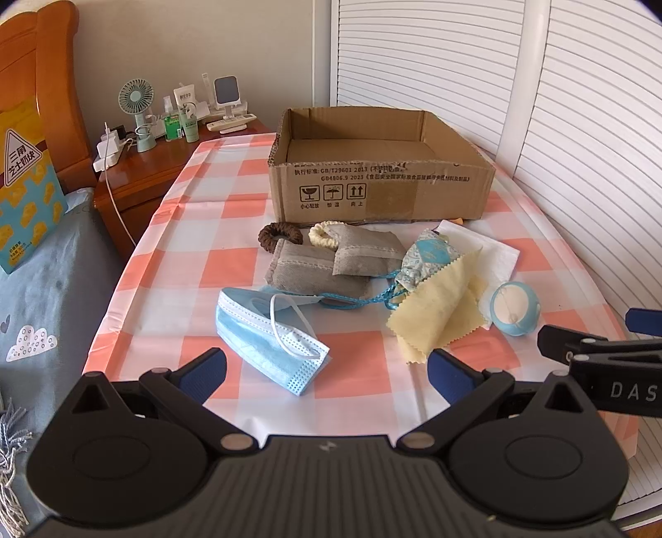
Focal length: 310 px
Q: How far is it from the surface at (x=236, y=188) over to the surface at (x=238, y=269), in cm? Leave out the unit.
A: 16.4
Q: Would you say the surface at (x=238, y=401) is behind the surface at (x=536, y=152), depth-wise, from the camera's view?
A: No.
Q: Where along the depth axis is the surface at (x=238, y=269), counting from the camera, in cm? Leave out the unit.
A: 30.2
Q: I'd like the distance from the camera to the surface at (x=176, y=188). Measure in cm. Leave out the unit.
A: 42.4
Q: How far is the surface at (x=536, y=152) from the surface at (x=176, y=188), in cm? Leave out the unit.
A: 61.2
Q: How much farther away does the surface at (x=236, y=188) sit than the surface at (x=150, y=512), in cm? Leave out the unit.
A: 37.5
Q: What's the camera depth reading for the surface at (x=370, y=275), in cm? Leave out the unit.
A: 27.8
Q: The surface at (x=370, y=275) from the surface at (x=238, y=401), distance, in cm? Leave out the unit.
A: 15.6
